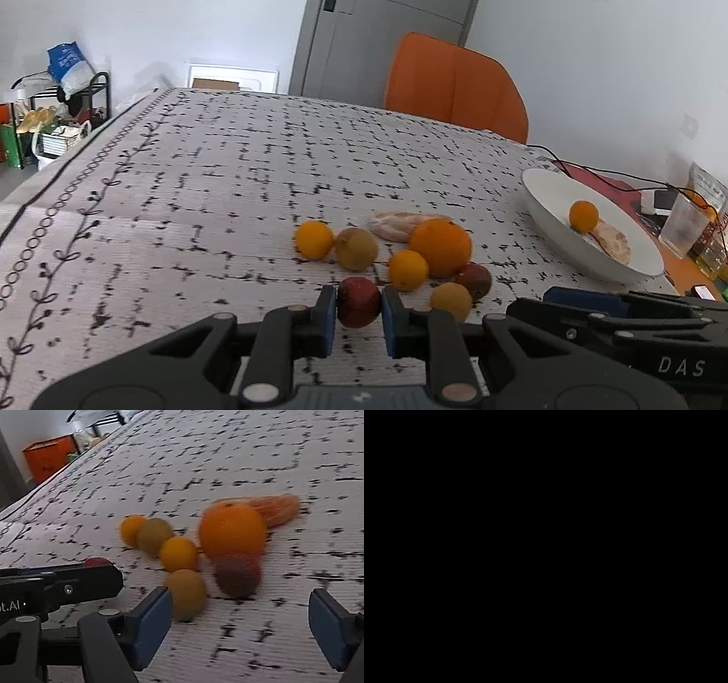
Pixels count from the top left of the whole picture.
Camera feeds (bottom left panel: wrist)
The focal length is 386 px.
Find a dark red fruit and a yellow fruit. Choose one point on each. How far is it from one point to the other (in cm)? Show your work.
Dark red fruit: at (237, 573), depth ≈ 19.6 cm
Yellow fruit: at (188, 592), depth ≈ 19.1 cm
Offset in the image plane ≈ 2.7 cm
Depth offset = 19.6 - 19.1 = 0.5 cm
Distance = √(offset in the image plane² + depth offset²) = √(2.7² + 0.5²) = 2.7 cm
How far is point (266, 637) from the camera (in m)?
0.177
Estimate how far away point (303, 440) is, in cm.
34.7
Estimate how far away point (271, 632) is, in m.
0.179
